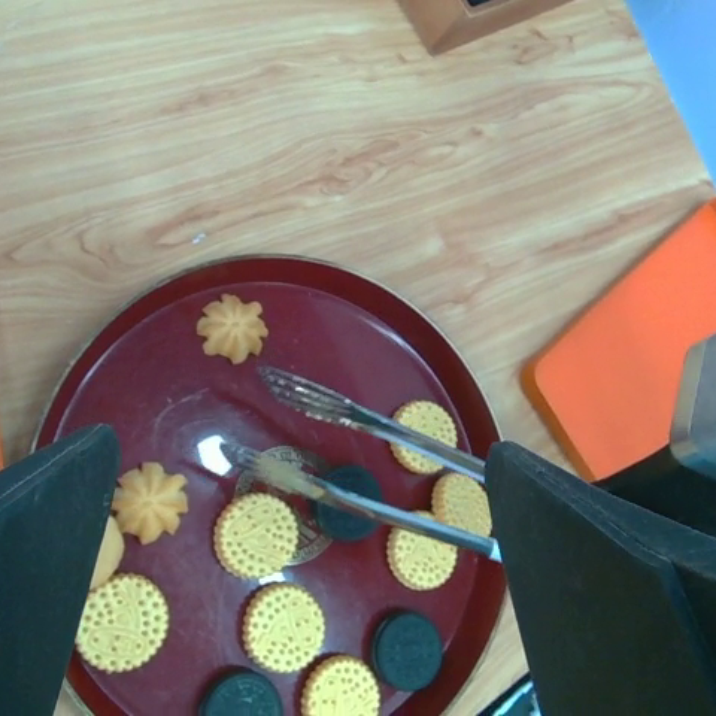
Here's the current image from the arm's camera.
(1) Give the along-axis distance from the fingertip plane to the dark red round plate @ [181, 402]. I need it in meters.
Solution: roughly 0.143 meters
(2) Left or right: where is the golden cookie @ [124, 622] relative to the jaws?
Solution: left
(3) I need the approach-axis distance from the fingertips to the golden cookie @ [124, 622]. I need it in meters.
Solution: roughly 0.027 meters
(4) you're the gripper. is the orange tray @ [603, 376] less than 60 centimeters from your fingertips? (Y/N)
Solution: Y
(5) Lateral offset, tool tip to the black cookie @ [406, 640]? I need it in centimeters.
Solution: 6.4 centimeters to the right
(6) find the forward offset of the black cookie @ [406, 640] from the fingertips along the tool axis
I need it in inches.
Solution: roughly 1.6 inches
